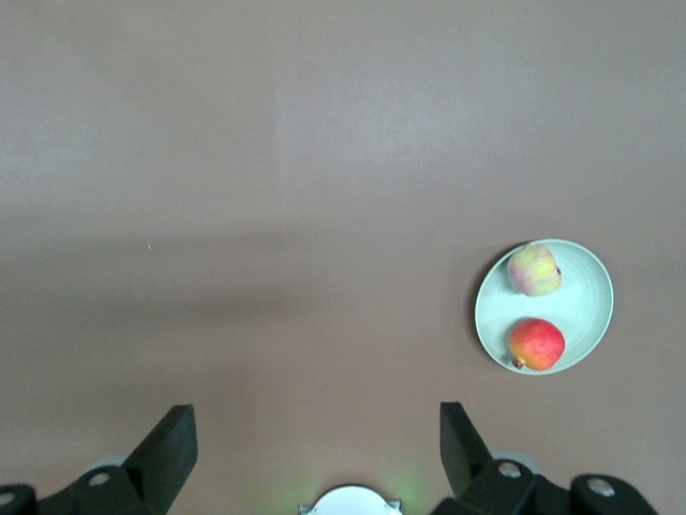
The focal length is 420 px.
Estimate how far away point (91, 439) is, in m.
0.702
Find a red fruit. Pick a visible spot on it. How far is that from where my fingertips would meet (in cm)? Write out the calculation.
Where the fingertips would meet: at (318, 410), depth ≈ 16.4 cm
Red fruit: at (537, 342), depth ≈ 61.7 cm
Forward = object depth − fingertip depth = 61.7 − 16.4 = 45.3 cm
Right of the fingertips ≈ 29.8 cm
Down from the fingertips ≈ 6.5 cm
Straight-line distance = √(forward² + right² + down²) = √(45.3² + 29.8² + 6.5²) = 54.6 cm
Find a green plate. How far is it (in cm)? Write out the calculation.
Pixel: (580, 306)
Opposite edges: (476, 307), (612, 307)
Apparent size = 612 − 476 = 136 px
Real size ≈ 22.2 cm
Distance from the camera = focal length × real size ÷ apparent size = 420 × 22.2 ÷ 136 = 68.6 cm
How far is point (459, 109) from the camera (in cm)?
60.8
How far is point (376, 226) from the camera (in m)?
0.642
